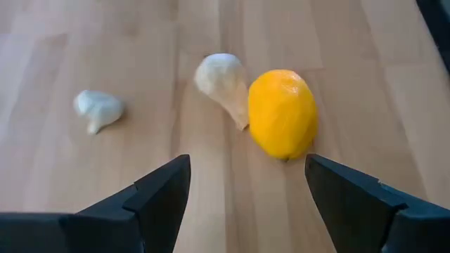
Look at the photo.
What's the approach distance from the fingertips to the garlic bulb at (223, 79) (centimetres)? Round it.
8 cm.
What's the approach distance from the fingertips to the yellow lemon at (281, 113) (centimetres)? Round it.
4 cm.
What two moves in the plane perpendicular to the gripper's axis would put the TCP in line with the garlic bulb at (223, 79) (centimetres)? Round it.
Left by 1 cm, up by 3 cm.
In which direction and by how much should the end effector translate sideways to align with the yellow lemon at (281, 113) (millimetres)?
Right by 24 mm.
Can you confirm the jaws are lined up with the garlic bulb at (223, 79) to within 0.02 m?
No.
